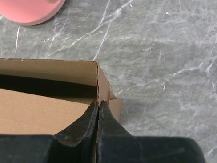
What's the length of the vector from the spot at pixel (x=161, y=5) to the box at (x=18, y=107)?
0.333 m
What is the distance between the camera and the box at (x=18, y=107)?
0.182 m
Taking the spot at pixel (x=48, y=121) as the closer one, how much farther is the spot at pixel (x=149, y=123)?
0.169 m
For the log: distance between the spot at pixel (x=97, y=124) and the spot at pixel (x=168, y=20)?
0.328 m
What's the camera's distance to the spot at pixel (x=168, y=20)?
0.361 m
How far is the spot at pixel (x=161, y=5) from me, looking through this camera?
0.366 m
Which object has the greater depth, the spot at pixel (x=185, y=56) or the spot at pixel (x=97, y=124)?
the spot at pixel (x=185, y=56)
